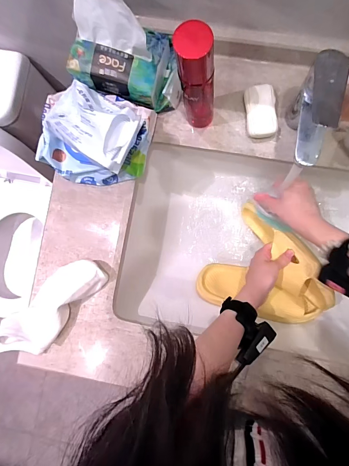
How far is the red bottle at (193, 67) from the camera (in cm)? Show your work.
Edges: (193, 19), (193, 127)
Real span ≈ 15.0 cm
Span in the image = 127 - 19 = 108 px
Focal length ≈ 280 px
Depth = focal length · real span / span in the image = 280 · 15.0 / 108 = 38.9 cm
